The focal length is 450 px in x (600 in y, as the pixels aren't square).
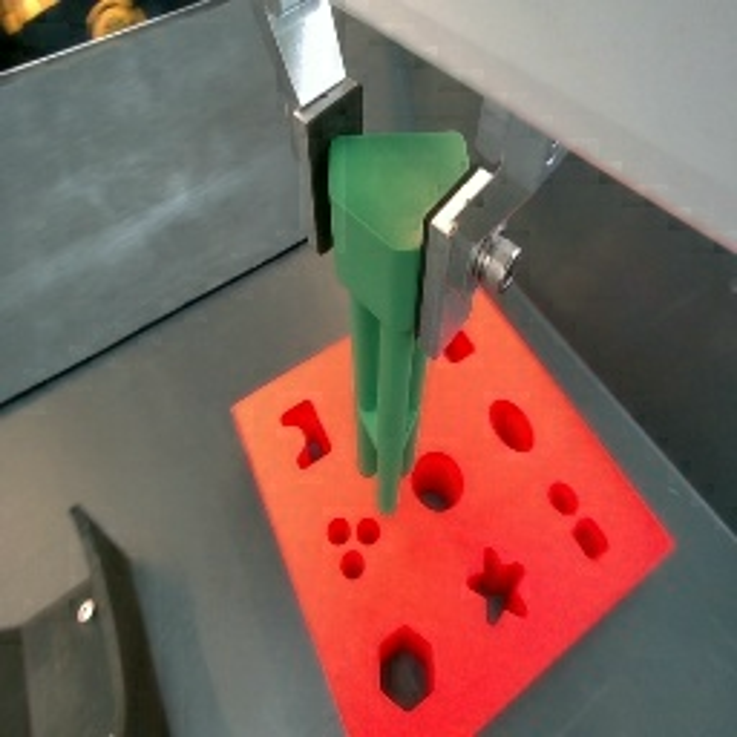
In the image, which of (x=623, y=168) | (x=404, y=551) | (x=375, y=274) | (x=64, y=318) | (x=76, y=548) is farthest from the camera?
(x=64, y=318)

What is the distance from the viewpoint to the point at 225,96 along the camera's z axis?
474 millimetres

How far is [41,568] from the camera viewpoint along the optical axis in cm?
34.5

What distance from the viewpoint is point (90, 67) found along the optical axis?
1.424 ft

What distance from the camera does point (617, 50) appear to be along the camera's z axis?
6.2cm

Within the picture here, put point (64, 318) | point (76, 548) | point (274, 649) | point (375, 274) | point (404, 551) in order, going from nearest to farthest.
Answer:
1. point (375, 274)
2. point (404, 551)
3. point (274, 649)
4. point (76, 548)
5. point (64, 318)

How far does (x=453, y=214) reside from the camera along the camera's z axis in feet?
0.35

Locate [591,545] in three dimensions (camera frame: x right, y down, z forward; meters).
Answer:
(0.159, 0.092, 0.307)

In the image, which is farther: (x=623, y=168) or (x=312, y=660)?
(x=312, y=660)

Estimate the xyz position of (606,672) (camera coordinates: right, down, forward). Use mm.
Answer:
(168, 156, 303)

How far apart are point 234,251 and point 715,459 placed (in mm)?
454

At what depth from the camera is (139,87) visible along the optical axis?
1.467 feet

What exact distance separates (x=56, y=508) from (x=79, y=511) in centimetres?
10.4

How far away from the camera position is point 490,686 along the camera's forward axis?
0.845 ft

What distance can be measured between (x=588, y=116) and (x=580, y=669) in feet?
1.05

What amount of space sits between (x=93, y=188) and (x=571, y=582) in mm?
485

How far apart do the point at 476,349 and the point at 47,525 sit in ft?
1.20

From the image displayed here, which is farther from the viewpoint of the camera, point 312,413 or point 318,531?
point 312,413

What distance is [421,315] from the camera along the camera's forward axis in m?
0.13

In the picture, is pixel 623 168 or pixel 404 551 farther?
pixel 404 551

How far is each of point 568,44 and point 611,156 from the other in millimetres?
14

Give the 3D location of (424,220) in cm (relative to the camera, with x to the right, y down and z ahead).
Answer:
(1.6, -2.8, 11.3)

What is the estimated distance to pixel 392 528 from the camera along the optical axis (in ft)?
0.99
